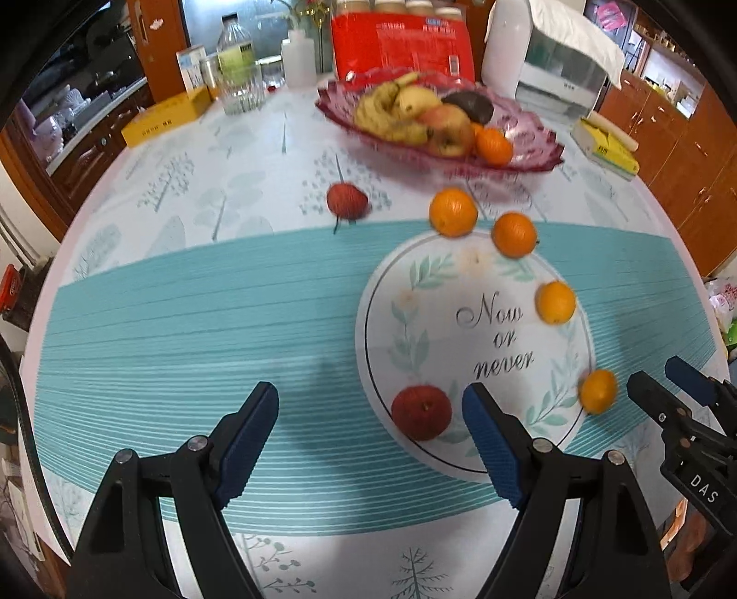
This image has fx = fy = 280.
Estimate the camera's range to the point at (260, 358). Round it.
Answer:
7 inches
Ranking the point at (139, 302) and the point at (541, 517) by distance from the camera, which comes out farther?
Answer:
The point at (139, 302)
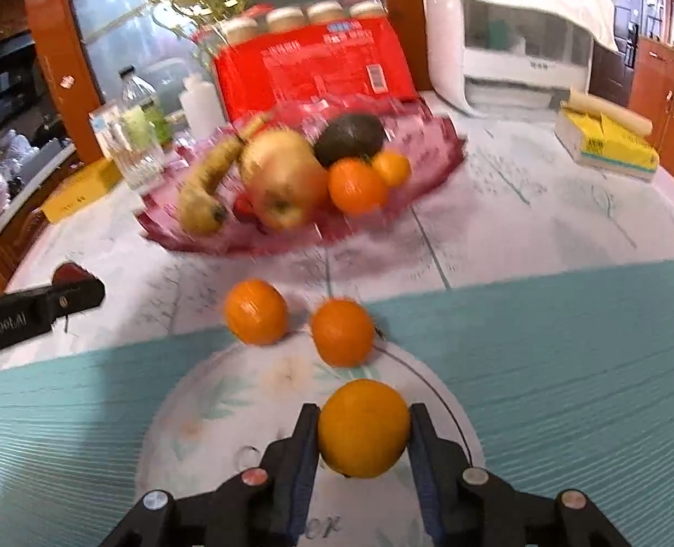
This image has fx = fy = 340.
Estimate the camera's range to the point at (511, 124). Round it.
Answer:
17 inches
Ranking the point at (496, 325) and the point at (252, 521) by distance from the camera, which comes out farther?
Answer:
The point at (496, 325)
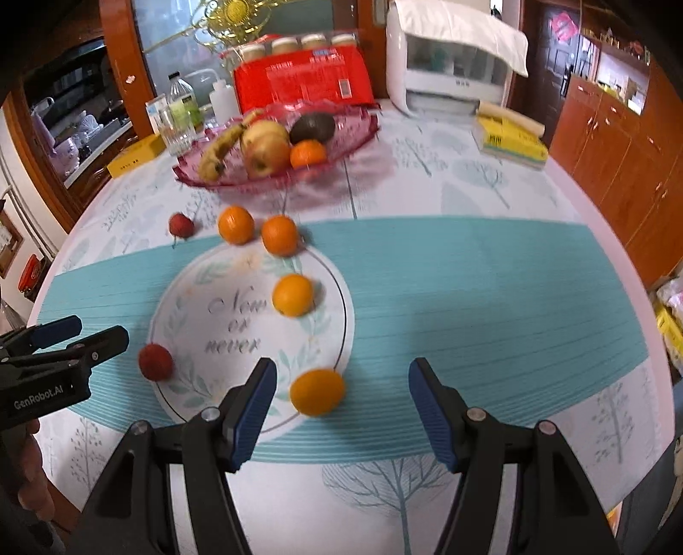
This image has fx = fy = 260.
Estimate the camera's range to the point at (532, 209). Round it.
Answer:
11 inches
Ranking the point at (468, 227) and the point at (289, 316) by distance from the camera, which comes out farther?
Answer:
The point at (468, 227)
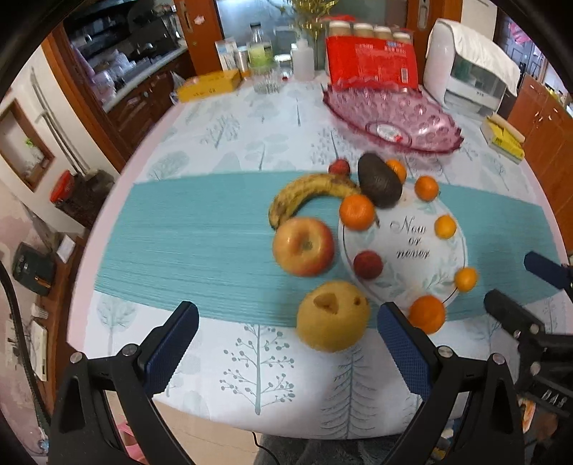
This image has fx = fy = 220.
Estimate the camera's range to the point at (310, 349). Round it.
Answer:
9 inches
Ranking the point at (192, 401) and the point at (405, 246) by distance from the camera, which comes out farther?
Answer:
The point at (405, 246)
